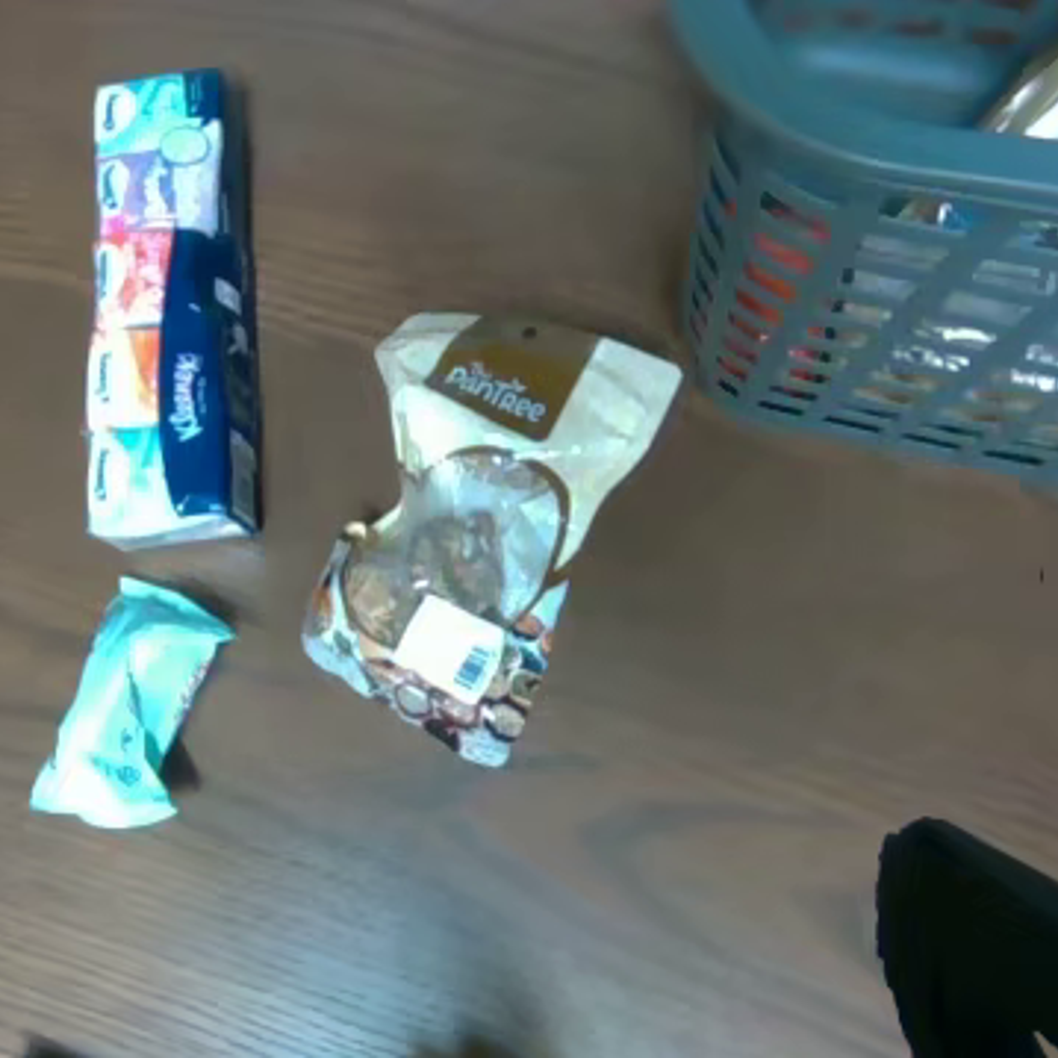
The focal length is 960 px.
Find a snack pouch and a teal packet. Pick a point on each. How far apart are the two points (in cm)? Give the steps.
Snack pouch: pixel (529, 399), depth ≈ 47.0 cm
Teal packet: pixel (160, 635), depth ≈ 45.8 cm
Gap in the image plane ≈ 21.1 cm
Depth gap = 47.0 − 45.8 = 1.2 cm
Total distance = √(gap in the image plane² + depth gap²) = √(21.1² + 1.2²) = 21.1 cm
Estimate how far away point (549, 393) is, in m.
0.469
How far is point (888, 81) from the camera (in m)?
0.531
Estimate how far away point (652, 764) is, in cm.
46.7
